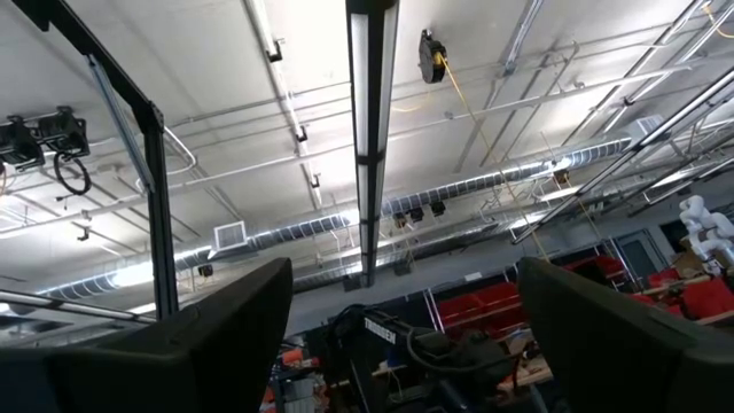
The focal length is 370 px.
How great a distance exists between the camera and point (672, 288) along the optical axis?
8.288 feet

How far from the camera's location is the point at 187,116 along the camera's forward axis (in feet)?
7.928

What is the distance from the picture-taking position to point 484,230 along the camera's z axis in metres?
4.805

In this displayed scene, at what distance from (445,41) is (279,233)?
8.150 feet

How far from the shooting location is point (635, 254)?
4.822 metres

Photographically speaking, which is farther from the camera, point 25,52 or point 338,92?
point 338,92

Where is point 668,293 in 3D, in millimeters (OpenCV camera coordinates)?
(2034, 578, 2488)

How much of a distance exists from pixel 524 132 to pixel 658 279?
1814mm

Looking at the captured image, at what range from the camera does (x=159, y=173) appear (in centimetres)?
85.6

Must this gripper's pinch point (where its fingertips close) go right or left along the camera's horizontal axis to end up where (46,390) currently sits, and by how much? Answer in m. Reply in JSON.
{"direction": "left", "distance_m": 0.042}

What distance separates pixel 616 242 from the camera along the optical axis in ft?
16.250

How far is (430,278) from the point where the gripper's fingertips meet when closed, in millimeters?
4879

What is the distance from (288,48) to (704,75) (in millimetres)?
3973

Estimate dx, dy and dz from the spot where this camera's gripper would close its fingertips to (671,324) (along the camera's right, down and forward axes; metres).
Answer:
(0.043, 0.002, -0.045)

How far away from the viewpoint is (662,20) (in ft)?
8.865

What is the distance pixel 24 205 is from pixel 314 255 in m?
2.780

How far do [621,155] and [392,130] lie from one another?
2.737m

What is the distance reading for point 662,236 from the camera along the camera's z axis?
16.158 ft

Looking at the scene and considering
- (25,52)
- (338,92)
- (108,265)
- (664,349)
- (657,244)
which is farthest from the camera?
(657,244)

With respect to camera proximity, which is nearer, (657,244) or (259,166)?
(259,166)

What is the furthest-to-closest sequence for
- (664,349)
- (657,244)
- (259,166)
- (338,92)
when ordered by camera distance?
1. (657,244)
2. (259,166)
3. (338,92)
4. (664,349)

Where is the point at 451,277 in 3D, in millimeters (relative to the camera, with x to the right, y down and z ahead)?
(1076, 897, 4818)

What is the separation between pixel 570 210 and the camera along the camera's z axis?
16.879 ft

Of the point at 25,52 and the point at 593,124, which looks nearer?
the point at 25,52

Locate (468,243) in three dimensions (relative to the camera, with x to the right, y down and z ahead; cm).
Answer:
(133.1, 47.6, 493.7)

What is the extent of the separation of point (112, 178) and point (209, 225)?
111.9 cm

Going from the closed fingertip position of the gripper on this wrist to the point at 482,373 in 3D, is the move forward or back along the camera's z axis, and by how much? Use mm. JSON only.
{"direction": "forward", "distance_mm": 388}
